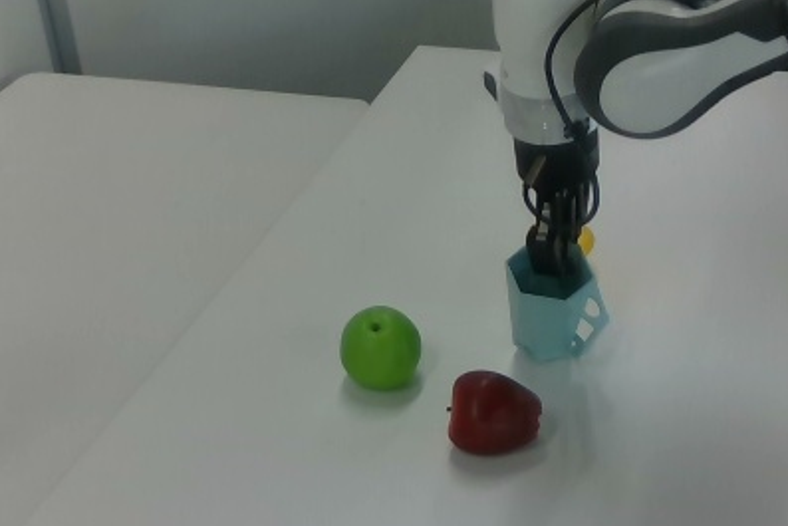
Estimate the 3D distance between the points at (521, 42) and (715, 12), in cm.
16.9
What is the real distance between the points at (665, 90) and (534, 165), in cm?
20.3
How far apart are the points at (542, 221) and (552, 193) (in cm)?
2.9
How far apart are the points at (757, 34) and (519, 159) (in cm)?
27.4
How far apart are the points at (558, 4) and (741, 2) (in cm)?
15.1
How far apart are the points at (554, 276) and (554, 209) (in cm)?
10.4
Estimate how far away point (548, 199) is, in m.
1.082
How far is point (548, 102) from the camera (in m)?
1.002
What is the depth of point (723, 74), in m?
0.866
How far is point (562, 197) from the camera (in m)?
1.091
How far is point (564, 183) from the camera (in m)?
1.068
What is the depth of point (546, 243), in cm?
108.7
